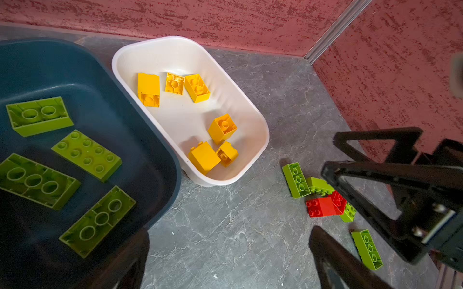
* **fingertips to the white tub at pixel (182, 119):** 23.8 centimeters.
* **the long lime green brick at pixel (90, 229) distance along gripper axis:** 5.8 centimeters.
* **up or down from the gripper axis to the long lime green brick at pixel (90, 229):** Down.
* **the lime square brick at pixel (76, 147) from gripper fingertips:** 21.9 centimeters.
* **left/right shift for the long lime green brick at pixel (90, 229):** Left: 14.8 centimeters.
